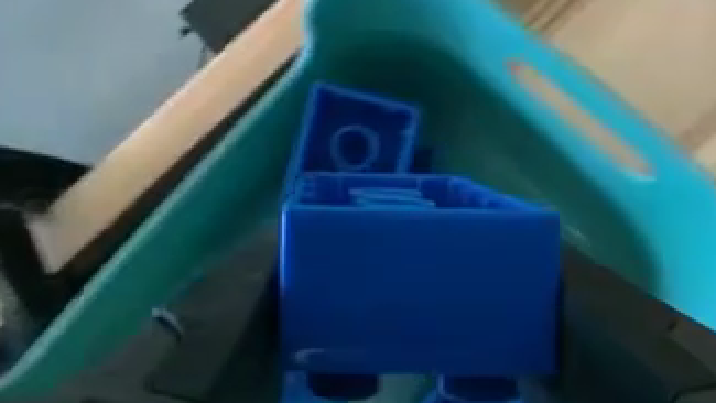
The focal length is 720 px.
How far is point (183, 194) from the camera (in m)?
0.210
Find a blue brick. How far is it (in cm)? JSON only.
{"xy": [421, 256], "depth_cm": 8.1}
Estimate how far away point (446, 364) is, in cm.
8.2
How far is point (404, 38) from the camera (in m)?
0.213
